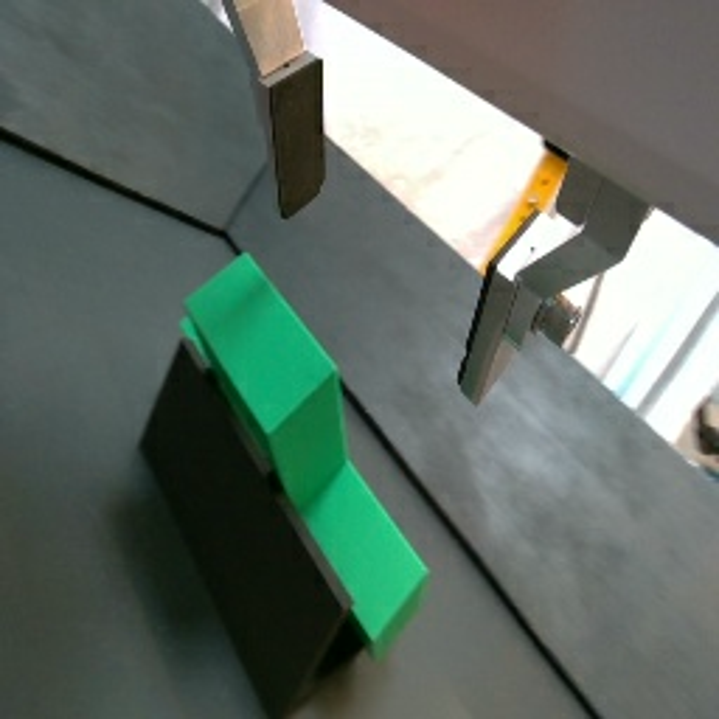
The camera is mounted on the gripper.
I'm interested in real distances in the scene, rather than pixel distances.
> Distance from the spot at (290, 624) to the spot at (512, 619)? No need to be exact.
Looks like 24 cm.
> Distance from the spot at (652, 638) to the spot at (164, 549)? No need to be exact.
Looks like 35 cm.
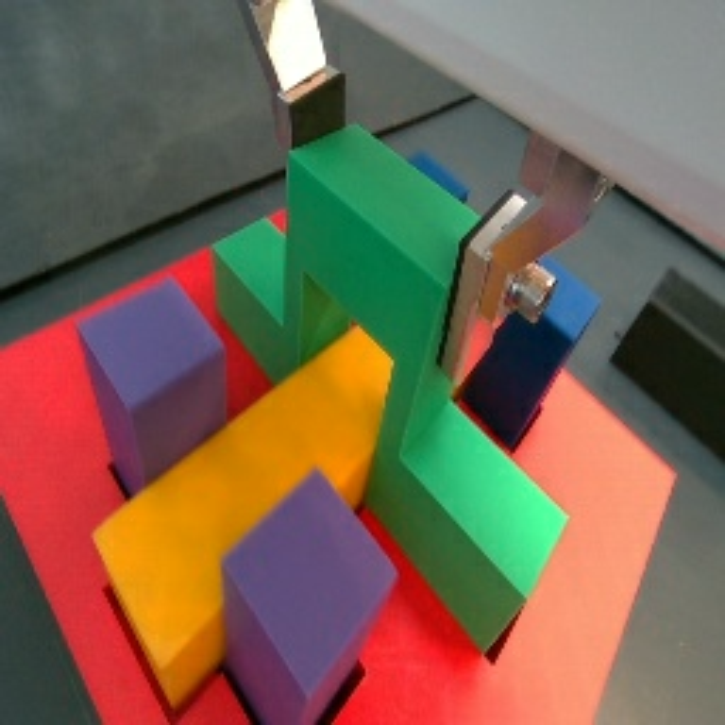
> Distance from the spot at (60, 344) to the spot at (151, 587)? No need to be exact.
Looks like 11 cm.
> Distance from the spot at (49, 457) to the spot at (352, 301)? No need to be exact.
Looks like 12 cm.
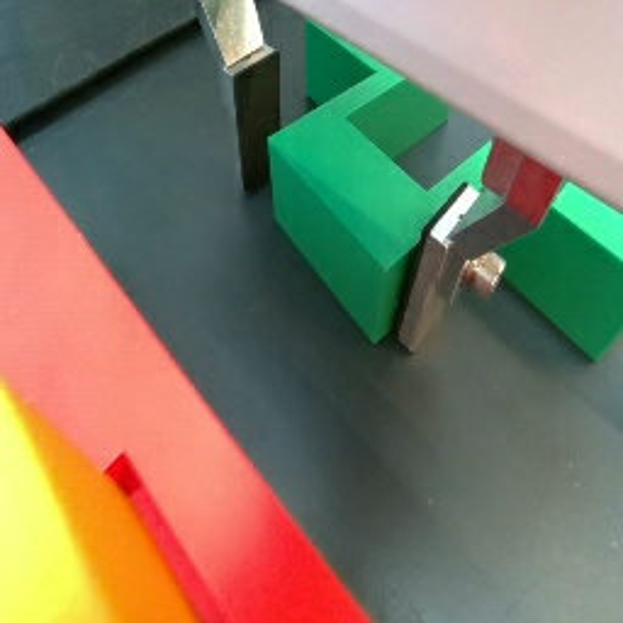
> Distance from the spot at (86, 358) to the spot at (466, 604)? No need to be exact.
Looks like 10 cm.
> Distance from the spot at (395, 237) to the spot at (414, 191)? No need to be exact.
Looks like 2 cm.
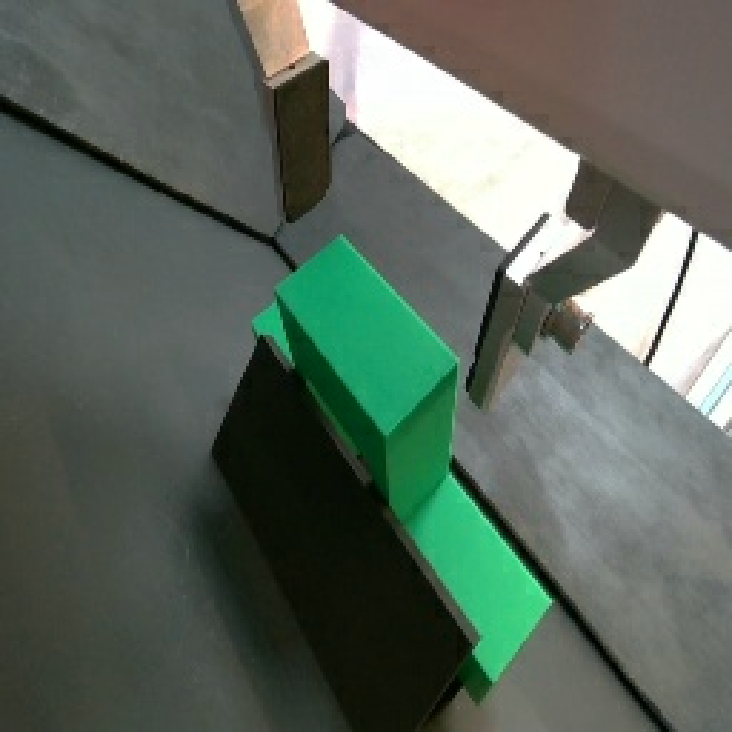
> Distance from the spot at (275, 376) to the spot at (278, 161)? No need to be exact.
Looks like 6 cm.
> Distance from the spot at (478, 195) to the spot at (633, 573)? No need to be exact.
Looks like 40 cm.
